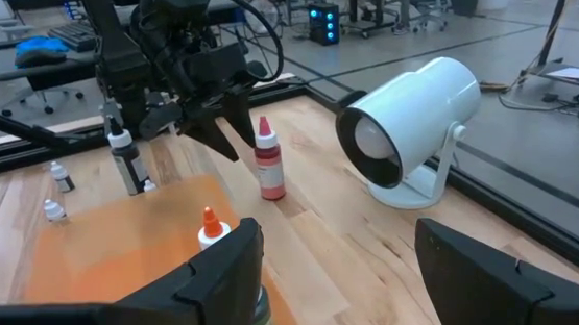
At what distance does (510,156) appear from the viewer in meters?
2.05

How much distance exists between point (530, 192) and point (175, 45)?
199.6cm

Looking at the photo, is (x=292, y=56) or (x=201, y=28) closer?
(x=201, y=28)

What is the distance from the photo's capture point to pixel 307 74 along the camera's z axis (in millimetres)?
3516

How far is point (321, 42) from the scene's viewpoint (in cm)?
449.3

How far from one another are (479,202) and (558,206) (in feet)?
5.47

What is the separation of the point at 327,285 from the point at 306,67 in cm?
361.5

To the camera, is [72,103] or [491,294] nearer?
[491,294]

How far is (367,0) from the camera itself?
490.8 centimetres

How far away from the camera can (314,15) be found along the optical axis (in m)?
4.42

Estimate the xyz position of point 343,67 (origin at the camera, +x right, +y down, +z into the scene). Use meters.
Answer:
(0.590, -1.025, 3.655)

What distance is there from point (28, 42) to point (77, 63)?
9.34 inches

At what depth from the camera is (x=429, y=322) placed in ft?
0.98

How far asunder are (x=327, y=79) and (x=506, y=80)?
1.63m

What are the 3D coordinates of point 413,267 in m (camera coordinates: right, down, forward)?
(0.133, 0.112, 0.353)

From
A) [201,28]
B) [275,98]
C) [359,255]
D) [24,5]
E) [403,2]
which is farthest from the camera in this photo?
[403,2]

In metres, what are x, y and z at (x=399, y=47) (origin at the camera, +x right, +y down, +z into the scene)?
(1.341, -1.404, 4.101)

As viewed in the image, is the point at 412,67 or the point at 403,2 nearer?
the point at 412,67

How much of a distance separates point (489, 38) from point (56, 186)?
16.030ft

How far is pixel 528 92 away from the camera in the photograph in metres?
2.83

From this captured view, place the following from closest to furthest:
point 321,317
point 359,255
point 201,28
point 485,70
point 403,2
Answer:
point 321,317
point 359,255
point 201,28
point 485,70
point 403,2

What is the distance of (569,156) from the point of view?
198.5 centimetres

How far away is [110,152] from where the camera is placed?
0.65 m
